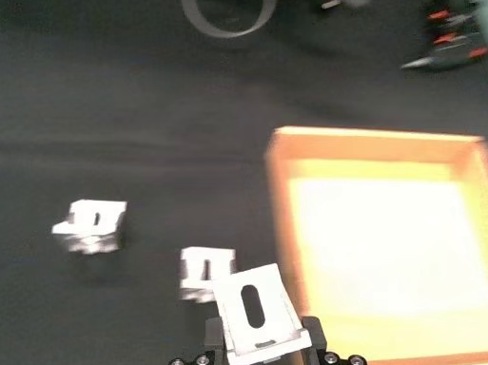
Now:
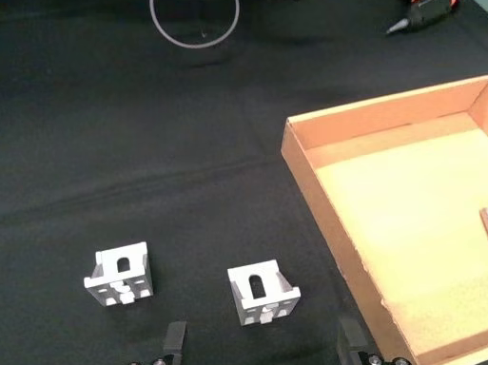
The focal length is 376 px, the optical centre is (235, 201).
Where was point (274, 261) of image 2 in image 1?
[232, 251]
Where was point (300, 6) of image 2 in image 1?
[333, 15]
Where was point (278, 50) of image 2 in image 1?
[297, 55]
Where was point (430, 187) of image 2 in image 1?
[389, 224]
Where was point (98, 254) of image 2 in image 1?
[76, 204]
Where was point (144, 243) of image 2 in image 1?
[124, 203]
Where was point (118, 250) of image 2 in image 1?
[98, 203]
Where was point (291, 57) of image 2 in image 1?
[307, 65]
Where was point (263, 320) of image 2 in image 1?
[200, 300]
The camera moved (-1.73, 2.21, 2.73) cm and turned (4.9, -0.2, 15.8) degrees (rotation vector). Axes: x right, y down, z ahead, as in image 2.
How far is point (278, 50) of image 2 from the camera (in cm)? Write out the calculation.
In image 1: (297, 55)
Lens distortion: small
With the camera's turn undone = (297, 55) rotated by (-4.9, 0.2, -15.8) degrees = (260, 79)
Parallax in y = 79 − 50 = 29 px
Pixels from centre = 79 − 201 = -122 px
Depth = (focal length × move down − pixels from centre × move ahead) ÷ parallax = (376 × 2.21 − (-122) × 2.73) ÷ 29 = (830.96 − (-333.06)) ÷ 29 = 1164.02 ÷ 29 = 40.1 cm
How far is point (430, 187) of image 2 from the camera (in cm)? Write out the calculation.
In image 1: (389, 224)
Lens distortion: small
With the camera's turn undone = (389, 224) rotated by (-4.9, 0.2, -15.8) degrees = (396, 213)
Parallax in x = 396 − 430 = -34 px
Pixels from centre = 396 − 235 = 161 px
Depth = (focal length × move right − pixels from centre × move ahead) ÷ parallax = (376 × (-1.73) − 161 × 2.73) ÷ (-34) = (-650.48 − 439.53) ÷ (-34) = -1090.01 ÷ (-34) = 32.1 cm
